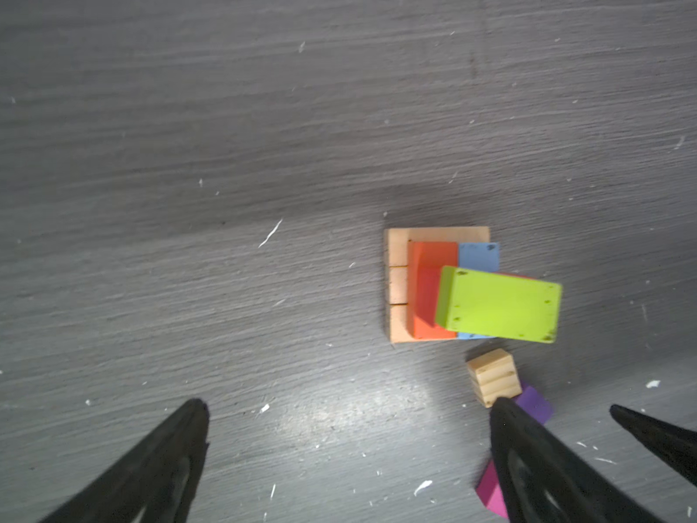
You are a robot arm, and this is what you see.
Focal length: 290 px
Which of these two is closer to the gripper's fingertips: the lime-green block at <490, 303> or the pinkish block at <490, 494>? the lime-green block
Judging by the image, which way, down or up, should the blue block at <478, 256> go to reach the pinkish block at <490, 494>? down
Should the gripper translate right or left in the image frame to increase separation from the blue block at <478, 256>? left
